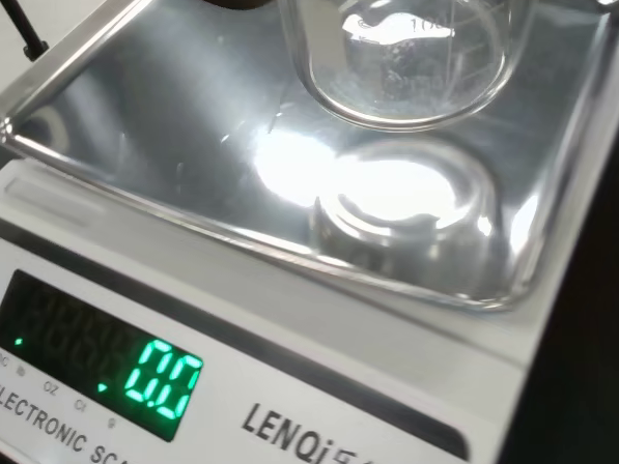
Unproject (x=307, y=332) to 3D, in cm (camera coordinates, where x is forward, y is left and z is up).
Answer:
(18.2, 0.1, -2.9)

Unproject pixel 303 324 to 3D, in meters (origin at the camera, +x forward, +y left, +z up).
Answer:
(0.184, 0.002, -0.027)

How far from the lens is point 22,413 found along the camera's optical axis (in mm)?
201

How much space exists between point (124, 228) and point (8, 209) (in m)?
0.044

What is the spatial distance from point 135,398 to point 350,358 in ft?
0.218

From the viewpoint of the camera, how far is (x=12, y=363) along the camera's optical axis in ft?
0.674

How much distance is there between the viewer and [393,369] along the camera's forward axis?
0.569 ft

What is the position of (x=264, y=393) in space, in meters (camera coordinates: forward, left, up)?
(0.178, 0.012, -0.045)

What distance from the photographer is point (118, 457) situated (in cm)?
18.6

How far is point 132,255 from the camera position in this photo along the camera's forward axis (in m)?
0.203

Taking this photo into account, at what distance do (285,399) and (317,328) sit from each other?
21 millimetres

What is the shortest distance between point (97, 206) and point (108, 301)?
3.6 centimetres

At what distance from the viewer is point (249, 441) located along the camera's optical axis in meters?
0.176

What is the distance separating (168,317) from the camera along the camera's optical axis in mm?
192

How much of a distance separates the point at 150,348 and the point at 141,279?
0.022m

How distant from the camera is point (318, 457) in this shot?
0.169 meters

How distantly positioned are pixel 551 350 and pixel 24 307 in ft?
0.580

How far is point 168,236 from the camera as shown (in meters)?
0.206
